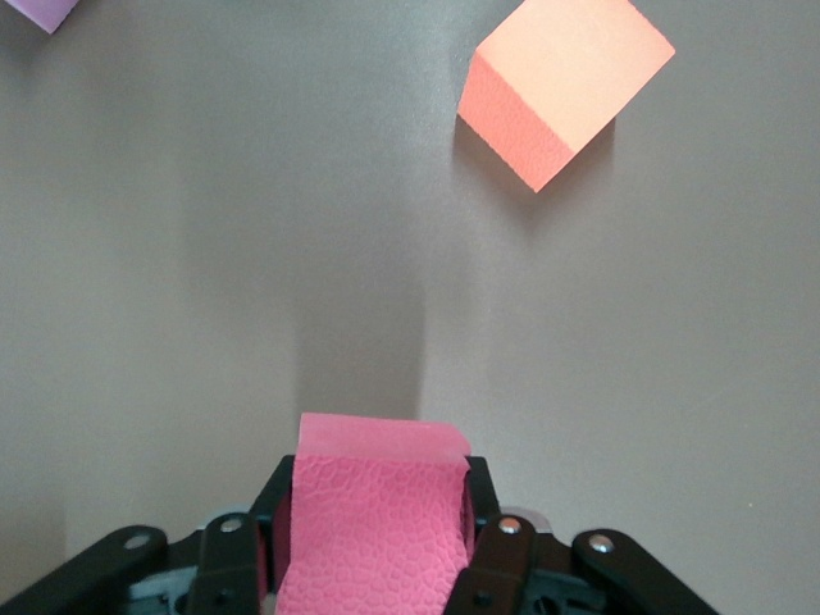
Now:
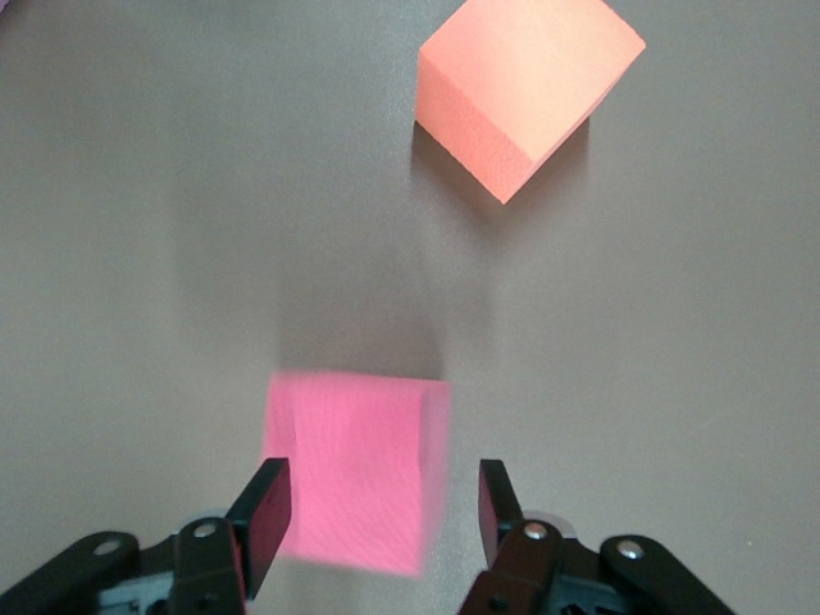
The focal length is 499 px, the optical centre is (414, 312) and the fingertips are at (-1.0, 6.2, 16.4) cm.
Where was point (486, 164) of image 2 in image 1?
[524, 155]
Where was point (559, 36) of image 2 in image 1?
[599, 41]
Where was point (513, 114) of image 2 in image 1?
[557, 109]
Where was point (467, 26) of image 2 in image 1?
[518, 29]
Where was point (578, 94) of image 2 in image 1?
[614, 93]
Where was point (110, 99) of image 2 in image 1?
[175, 85]
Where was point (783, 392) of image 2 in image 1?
[785, 369]
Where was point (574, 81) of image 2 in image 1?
[612, 81]
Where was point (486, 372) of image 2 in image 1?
[513, 345]
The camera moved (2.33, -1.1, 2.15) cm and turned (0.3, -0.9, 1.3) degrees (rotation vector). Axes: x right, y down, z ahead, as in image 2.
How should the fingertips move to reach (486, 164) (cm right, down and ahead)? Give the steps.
In image 1: (524, 155)
Lens distortion: small
With the camera's turn undone = (524, 155) rotated by (-0.3, 0.9, -1.3) degrees = (528, 155)
Shift in x = 528 - 486 = 42 px
Pixels from centre = 528 - 414 = 114 px
Depth = (focal length * move right - pixels from centre * move ahead) / shift = (499 * 2.33 - 114 * 2.15) / 42 = (1162.67 - 245.1) / 42 = 917.57 / 42 = 21.8 cm
Right of the camera = (x - centre x) * depth / focal length = (486 - 414) * 21.8 / 499 = 3.1 cm
Down from the camera = (y - centre y) * depth / focal length = (164 - 312) * 21.8 / 499 = -6.5 cm
Offset = (right, down, depth) - fingertips = (3.1, -6.5, 21.8) - (-1.0, 6.2, 16.4) = (4.1, -12.7, 5.4) cm
Between the fingers? no
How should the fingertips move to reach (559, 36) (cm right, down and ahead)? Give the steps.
In image 1: (599, 41)
Lens distortion: small
With the camera's turn undone = (599, 41) rotated by (-0.3, 0.9, -1.3) degrees = (601, 39)
Shift in x = 601 - 559 = 42 px
Pixels from centre = 601 - 414 = 187 px
Depth = (focal length * move right - pixels from centre * move ahead) / shift = (499 * 2.33 - 187 * 2.15) / 42 = (1162.67 - 402.05) / 42 = 760.62 / 42 = 18.1 cm
Right of the camera ≈ 5.3 cm
Down from the camera ≈ -10.2 cm
Offset = (right, down, depth) - fingertips = (5.3, -10.2, 18.1) - (-1.0, 6.2, 16.4) = (6.3, -16.4, 1.7) cm
Between the fingers? no
